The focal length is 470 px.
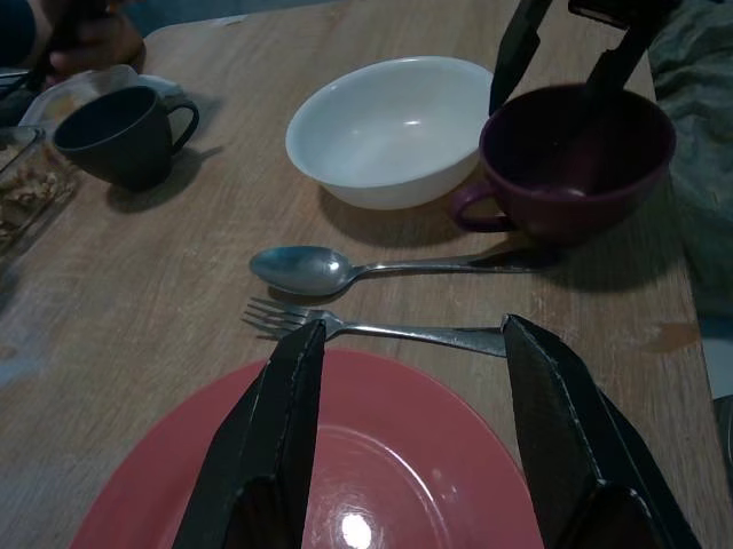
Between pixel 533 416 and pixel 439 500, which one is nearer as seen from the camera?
pixel 533 416

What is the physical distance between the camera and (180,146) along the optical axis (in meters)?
0.440

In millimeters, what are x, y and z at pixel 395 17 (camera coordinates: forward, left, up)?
(551, -30, 299)

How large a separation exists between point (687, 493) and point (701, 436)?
27 mm

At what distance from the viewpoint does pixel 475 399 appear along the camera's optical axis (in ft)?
0.770

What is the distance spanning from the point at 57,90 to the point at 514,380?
1.860ft

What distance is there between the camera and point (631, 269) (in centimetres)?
26.7

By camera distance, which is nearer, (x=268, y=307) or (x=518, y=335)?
(x=518, y=335)

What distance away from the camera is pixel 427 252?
0.307 meters

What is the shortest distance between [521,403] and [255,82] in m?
0.514

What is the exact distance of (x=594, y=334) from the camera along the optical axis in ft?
0.802

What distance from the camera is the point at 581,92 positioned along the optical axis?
269mm

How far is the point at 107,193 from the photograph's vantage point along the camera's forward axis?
1.436 feet

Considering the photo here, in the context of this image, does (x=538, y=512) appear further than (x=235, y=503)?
Yes

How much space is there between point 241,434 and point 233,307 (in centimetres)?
25.0

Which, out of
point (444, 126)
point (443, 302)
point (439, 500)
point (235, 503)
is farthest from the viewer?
point (444, 126)

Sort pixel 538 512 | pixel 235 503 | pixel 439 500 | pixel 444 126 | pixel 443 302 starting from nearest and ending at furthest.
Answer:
pixel 235 503 → pixel 538 512 → pixel 439 500 → pixel 443 302 → pixel 444 126

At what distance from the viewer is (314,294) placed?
293 mm

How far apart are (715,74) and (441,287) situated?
2.528 feet

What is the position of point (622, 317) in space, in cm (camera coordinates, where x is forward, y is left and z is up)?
(24.8, -13.3, -2.4)

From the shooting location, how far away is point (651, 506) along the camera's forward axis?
0.061m

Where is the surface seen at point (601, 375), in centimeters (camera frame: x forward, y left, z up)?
(23.0, -11.4, -5.1)

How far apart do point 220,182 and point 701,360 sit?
1.200ft
